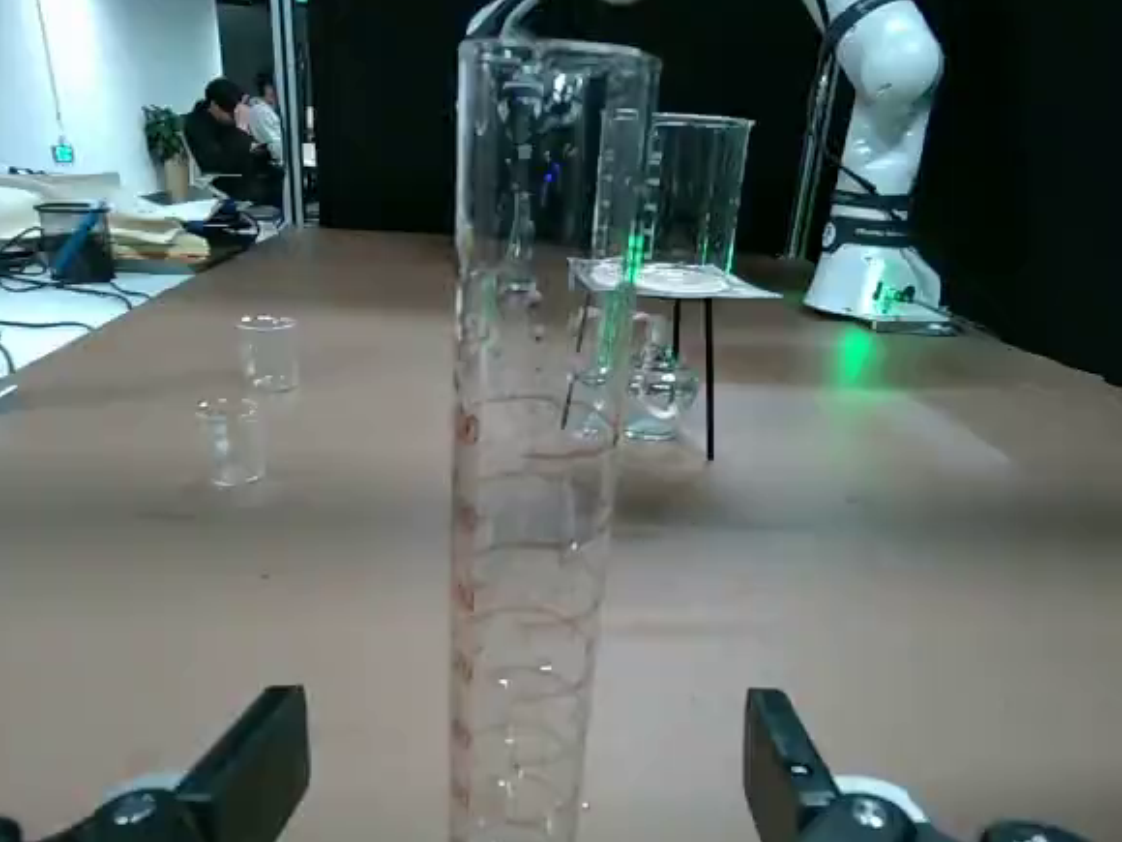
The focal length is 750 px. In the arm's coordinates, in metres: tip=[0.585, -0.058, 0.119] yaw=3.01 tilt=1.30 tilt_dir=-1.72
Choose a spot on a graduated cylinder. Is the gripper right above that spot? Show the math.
Graduated cylinder: at (534, 465)
Spot straight below the gripper: (530, 699)
Offset right in the picture ≈ -0.002 m
Offset up in the picture ≈ 0.005 m
Picture right, in the arm's axes = (cos(yaw), sin(yaw)) = (cos(3.01), sin(3.01)) = (-0.991, 0.131)
Picture up, in the arm's axes = (-sin(yaw), cos(yaw)) = (-0.131, -0.991)
Move = offset right × picture right + offset up × picture up = -0.002 × (-0.991, 0.131) + 0.005 × (-0.131, -0.991) = (0.001, -0.005) m
New position = tip + move = (0.585, -0.058) + (0.001, -0.005) = (0.586, -0.063) m
Distance to move = √(0.001² + (-0.005)²) = 0.005 m
Lined up (within 0.02 m)? 0.005 < 0.02, so yes
